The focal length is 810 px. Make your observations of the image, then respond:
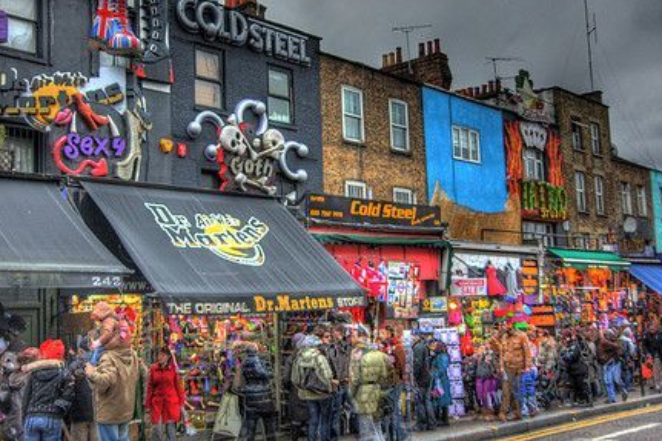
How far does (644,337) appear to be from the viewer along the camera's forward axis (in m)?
22.1

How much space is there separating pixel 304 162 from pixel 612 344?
859 centimetres

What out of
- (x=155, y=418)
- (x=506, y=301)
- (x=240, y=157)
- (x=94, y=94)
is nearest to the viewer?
(x=155, y=418)

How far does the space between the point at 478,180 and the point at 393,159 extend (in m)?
4.44

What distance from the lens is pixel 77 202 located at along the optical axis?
1370 cm

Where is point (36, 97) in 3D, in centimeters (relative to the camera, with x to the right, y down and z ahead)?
(-534, -222, 1437)

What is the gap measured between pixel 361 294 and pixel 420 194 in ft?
31.1

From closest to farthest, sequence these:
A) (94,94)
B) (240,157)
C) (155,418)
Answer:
(155,418) < (94,94) < (240,157)

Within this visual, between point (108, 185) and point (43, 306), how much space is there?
7.91 ft

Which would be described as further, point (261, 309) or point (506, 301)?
point (506, 301)

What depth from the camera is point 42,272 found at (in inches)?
437

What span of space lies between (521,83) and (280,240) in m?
18.0

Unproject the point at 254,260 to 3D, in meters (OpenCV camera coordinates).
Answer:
(-1.39, 0.72, 14.53)

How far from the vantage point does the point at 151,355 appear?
14.1 meters

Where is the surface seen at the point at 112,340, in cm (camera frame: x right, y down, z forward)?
(-255, 140, 932)

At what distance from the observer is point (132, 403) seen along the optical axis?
9529 millimetres

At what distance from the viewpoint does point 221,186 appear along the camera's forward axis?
702 inches

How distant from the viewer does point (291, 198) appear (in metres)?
19.2

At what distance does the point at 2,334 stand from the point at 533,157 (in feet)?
72.3

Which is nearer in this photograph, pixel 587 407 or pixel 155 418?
pixel 155 418

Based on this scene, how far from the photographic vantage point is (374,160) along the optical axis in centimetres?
2280

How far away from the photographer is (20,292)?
13217mm
